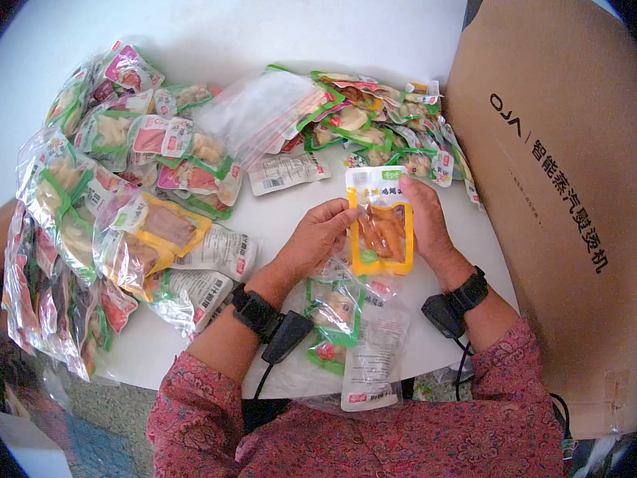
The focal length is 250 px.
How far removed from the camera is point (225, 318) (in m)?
0.251

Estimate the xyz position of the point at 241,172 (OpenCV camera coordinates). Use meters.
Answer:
(-0.128, -0.110, 0.385)

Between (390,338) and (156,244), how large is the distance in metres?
0.312

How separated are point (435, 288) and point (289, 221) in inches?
9.70

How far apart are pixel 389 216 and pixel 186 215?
27.1 cm

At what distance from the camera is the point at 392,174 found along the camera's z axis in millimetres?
295

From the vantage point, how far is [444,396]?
0.857 m

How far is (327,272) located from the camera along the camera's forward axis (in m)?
0.330

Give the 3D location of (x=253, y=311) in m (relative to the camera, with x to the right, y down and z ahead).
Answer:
(-0.073, 0.082, 0.260)

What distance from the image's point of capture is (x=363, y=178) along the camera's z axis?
0.303m

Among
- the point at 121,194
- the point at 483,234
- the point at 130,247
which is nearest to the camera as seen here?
the point at 130,247

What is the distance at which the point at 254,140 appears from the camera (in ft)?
1.251

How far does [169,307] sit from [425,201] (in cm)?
35.0

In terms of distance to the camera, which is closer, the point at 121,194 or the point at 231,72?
the point at 121,194

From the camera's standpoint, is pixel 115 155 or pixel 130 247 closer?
pixel 130 247

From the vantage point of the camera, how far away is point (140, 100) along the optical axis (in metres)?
0.300

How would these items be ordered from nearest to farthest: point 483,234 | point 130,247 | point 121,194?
point 130,247 → point 121,194 → point 483,234

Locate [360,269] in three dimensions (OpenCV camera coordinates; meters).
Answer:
(0.056, 0.040, 0.323)

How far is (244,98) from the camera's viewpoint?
0.363 meters

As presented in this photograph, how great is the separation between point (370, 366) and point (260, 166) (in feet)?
1.186

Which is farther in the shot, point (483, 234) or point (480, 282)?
point (483, 234)

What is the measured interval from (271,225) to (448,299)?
0.932 feet

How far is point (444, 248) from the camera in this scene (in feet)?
0.926
